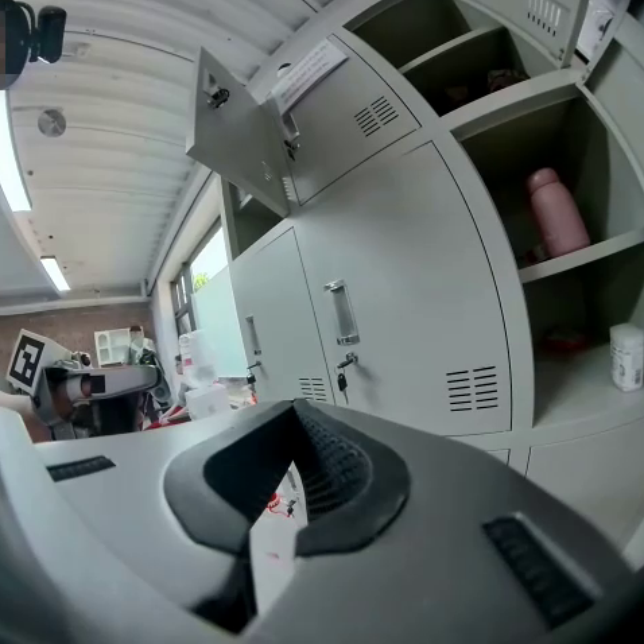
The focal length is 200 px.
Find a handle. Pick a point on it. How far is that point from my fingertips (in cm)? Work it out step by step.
Where the fingertips would meet: pixel (282, 398), depth ≈ 10.7 cm
Handle: pixel (349, 336), depth ≈ 33.5 cm
Ahead = object depth - fingertip depth = 33.5 - 10.7 = 22.8 cm
Right of the fingertips ≈ 9.8 cm
Down from the fingertips ≈ 0.3 cm
Total distance = sqrt(ahead^2 + right^2 + down^2) = sqrt(22.8^2 + 9.8^2 + 0.3^2) = 24.8 cm
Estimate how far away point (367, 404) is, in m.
0.318
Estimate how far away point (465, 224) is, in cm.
20.6
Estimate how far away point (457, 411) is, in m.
0.220
